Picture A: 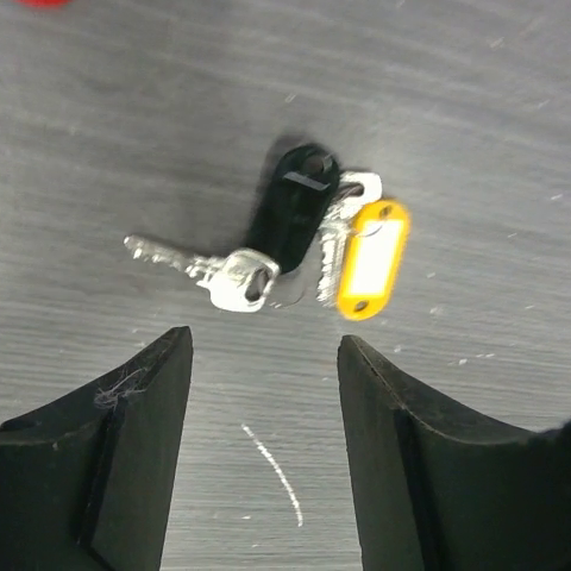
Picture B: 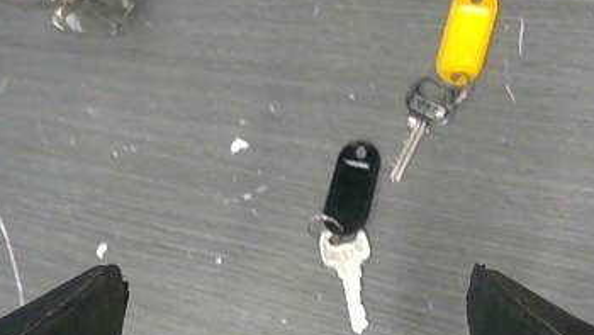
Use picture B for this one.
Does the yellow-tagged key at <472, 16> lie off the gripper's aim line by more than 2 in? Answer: yep
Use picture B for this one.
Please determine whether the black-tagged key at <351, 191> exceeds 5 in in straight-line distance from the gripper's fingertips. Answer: yep
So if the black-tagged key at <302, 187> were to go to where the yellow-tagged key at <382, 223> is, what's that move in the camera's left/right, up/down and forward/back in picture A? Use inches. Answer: right: 1.1 in, down: 0.4 in, forward: 0.5 in
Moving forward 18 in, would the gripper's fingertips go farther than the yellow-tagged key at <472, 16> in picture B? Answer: yep
